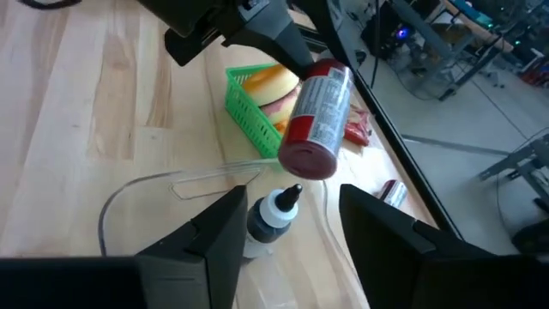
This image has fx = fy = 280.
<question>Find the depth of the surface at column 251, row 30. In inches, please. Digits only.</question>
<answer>7.1</answer>
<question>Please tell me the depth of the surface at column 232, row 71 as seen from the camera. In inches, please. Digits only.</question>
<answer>14.6</answer>
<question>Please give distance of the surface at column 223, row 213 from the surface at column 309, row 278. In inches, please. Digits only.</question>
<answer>10.1</answer>
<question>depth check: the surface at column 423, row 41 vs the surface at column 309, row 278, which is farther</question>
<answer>surface at column 423, row 41</answer>
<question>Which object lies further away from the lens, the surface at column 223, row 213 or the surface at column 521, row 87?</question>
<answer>surface at column 521, row 87</answer>
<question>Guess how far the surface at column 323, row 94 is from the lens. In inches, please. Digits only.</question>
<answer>6.6</answer>
